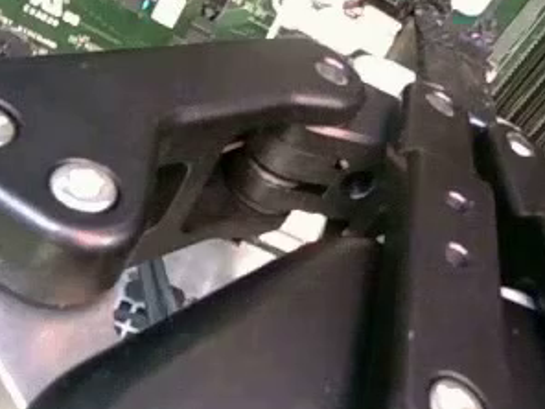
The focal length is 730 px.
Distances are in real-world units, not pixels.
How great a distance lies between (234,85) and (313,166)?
19mm

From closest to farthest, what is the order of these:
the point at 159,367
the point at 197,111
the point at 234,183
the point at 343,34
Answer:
the point at 159,367 < the point at 197,111 < the point at 234,183 < the point at 343,34

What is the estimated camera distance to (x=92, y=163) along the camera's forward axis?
0.250 ft

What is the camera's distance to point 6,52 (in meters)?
0.247

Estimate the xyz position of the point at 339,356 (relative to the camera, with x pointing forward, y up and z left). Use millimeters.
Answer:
(72, -14, -7)

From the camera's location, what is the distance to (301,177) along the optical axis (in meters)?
0.111

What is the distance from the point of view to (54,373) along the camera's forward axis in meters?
0.070

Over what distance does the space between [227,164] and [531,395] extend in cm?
5.5

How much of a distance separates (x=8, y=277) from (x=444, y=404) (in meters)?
0.041

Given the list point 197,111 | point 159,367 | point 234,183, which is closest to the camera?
point 159,367

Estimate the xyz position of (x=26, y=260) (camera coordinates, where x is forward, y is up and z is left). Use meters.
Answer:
(0.070, -0.005, 0.022)

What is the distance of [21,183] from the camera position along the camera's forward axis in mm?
70

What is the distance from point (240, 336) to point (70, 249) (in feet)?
0.056

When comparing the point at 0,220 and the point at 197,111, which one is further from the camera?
the point at 197,111

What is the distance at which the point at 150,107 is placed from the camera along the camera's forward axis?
0.088 metres

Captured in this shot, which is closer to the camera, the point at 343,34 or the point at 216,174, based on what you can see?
the point at 216,174

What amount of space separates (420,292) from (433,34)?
0.300ft

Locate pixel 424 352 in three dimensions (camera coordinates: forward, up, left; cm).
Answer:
(6.6, -1.3, -1.4)

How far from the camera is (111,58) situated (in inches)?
3.61

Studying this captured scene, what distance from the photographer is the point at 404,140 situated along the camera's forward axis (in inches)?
4.11

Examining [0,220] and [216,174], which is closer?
[0,220]

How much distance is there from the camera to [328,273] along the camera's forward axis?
3.21 inches

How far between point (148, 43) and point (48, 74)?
0.519 ft
